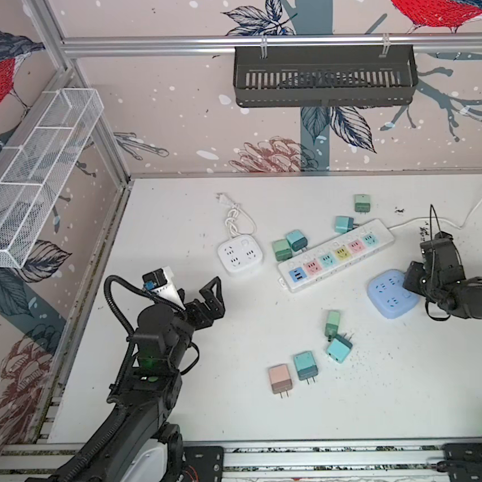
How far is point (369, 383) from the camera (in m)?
0.851
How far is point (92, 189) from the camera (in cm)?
114.2
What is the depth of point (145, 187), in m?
1.225
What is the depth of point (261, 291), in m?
0.987
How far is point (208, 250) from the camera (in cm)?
106.9
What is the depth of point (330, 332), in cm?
89.2
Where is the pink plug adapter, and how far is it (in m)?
(281, 381), 0.833 m
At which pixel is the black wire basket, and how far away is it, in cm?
(278, 78), 107.9 cm
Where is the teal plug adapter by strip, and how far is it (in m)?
(342, 224), 1.090 m
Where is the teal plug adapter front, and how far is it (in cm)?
(307, 369), 84.2 cm
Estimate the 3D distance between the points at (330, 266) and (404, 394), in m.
0.317
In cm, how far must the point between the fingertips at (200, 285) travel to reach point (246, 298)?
14.9
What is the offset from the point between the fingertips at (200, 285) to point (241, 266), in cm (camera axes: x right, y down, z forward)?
6.7, -2.0, 13.8
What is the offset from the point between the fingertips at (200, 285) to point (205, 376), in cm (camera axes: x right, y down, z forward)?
1.1, 19.3, 0.3
